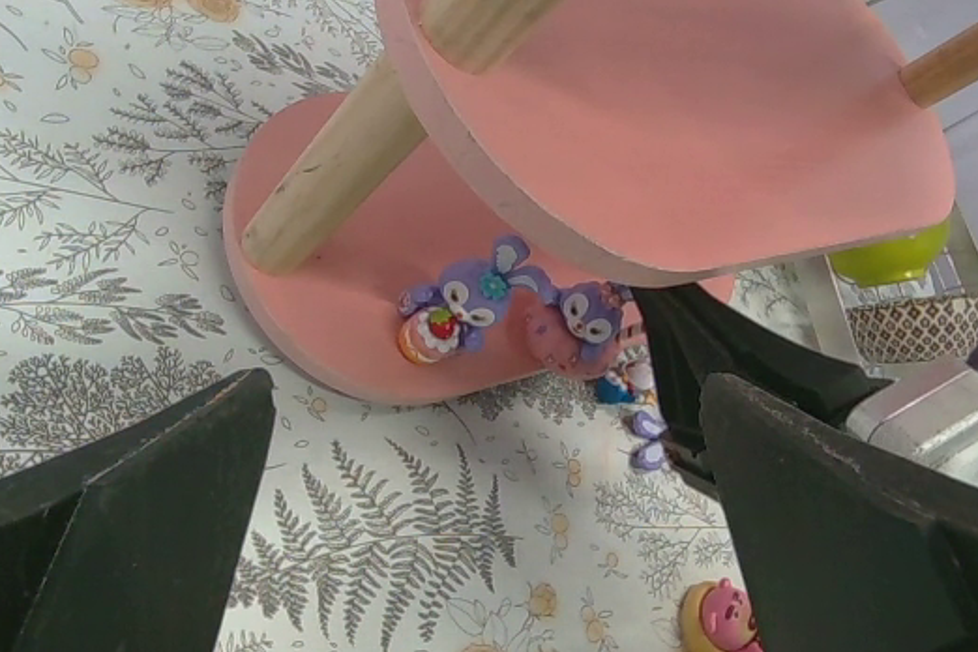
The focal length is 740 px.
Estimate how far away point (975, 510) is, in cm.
7.8
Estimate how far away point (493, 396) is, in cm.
42.7
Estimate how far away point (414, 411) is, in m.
0.393
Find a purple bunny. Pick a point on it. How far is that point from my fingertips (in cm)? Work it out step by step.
Where the fingertips would meet: at (486, 388), depth ≈ 14.9 cm
Purple bunny: at (476, 287), depth ≈ 34.2 cm
Ahead = object depth - fingertip depth = 34.2 - 14.9 = 19.3 cm
Right of the fingertips ≈ -0.6 cm
Down from the fingertips ≈ -2.3 cm
Straight-line distance = sqrt(ahead^2 + right^2 + down^2) = sqrt(19.3^2 + (-0.6)^2 + (-2.3)^2) = 19.4 cm
